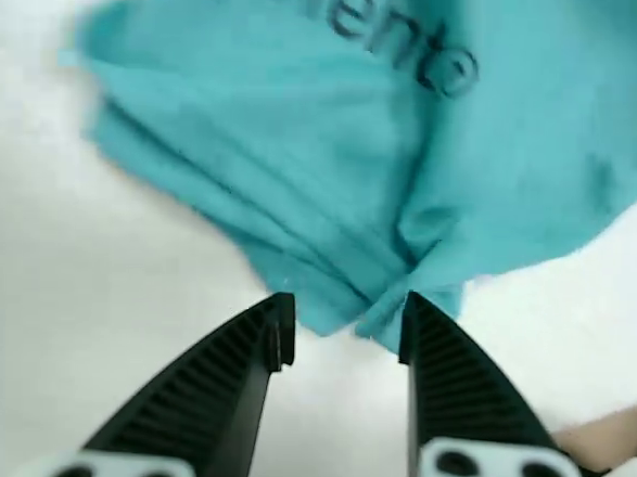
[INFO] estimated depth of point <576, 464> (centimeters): 21.6
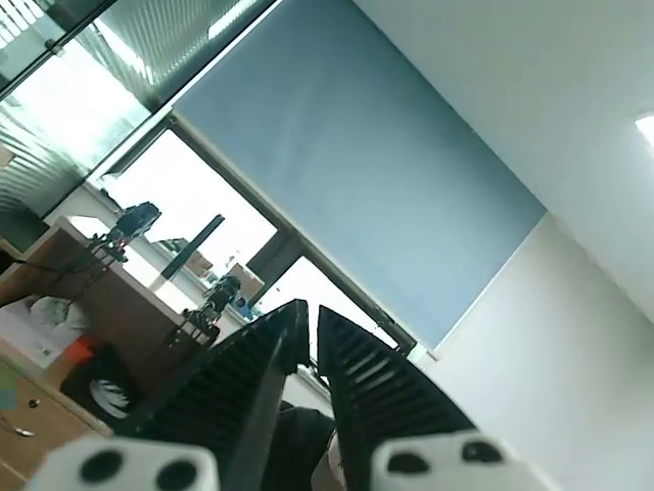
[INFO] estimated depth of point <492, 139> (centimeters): 285.8
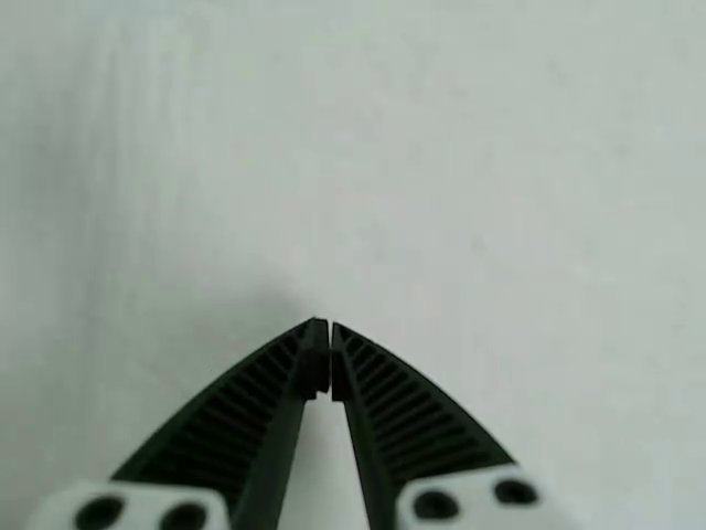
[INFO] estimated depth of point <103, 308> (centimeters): 15.4
